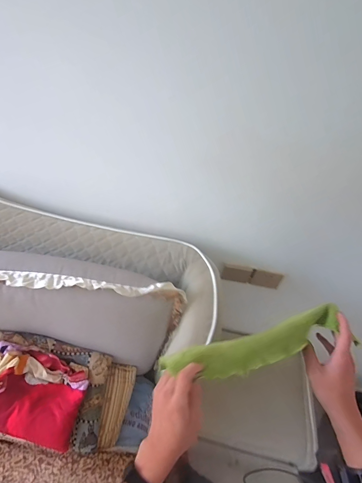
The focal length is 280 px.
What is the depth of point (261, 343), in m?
0.432
